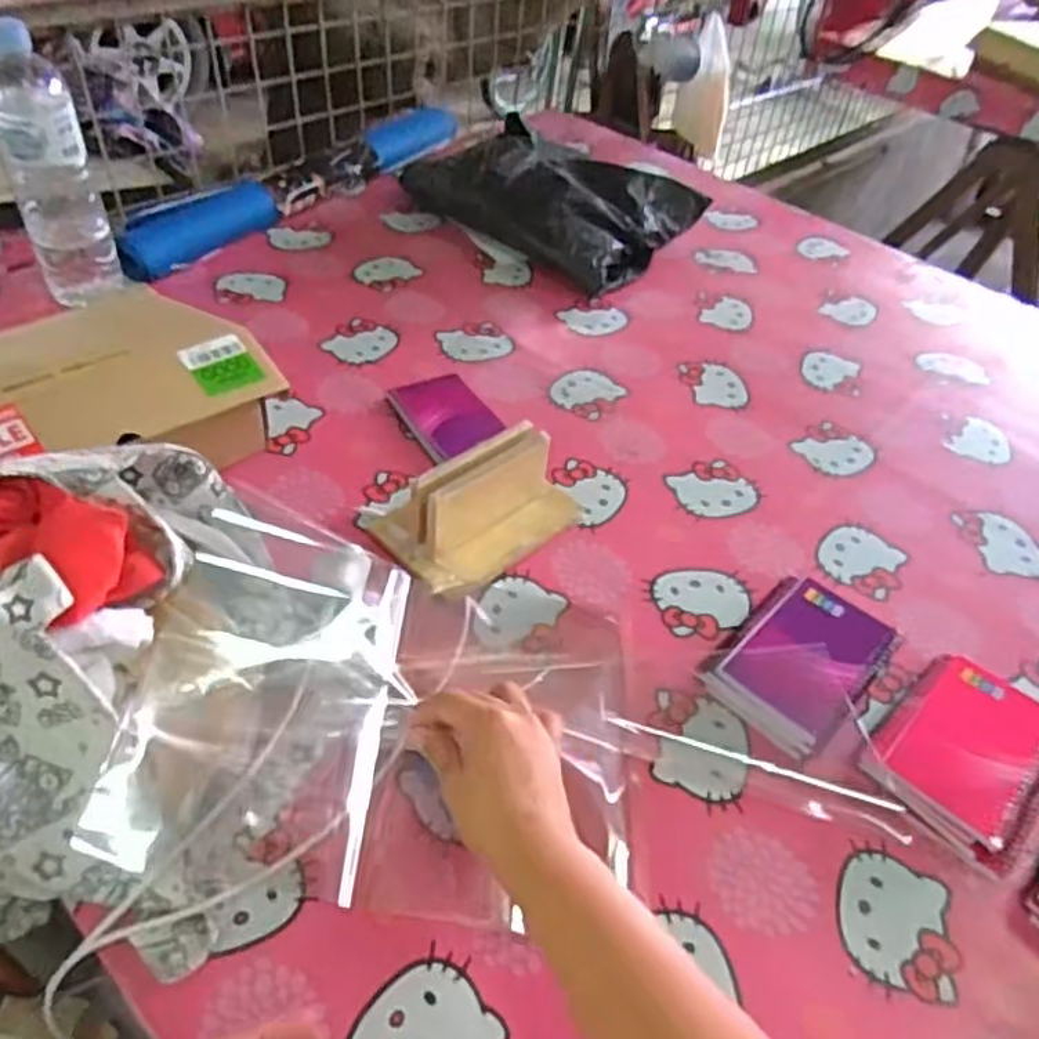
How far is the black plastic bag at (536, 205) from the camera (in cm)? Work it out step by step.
Edges: (422, 158), (643, 271)
Real size ≈ 33.1 cm
Size in pixels = sqrt((643 - 422)^2 + (271 - 158)^2) = 248 px
Focal length ≈ 820 px
Distance = focal length * real size / size in pixels = 820 * 33.1 / 248 = 109.4 cm
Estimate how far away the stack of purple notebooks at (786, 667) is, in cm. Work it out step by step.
Edges: (849, 601), (751, 727)
Real size ≈ 12.0 cm
Size in pixels = sqrt((849 - 751)^2 + (727 - 601)^2) = 160 px
Distance = focal length * real size / size in pixels = 820 * 12.0 / 160 = 61.5 cm
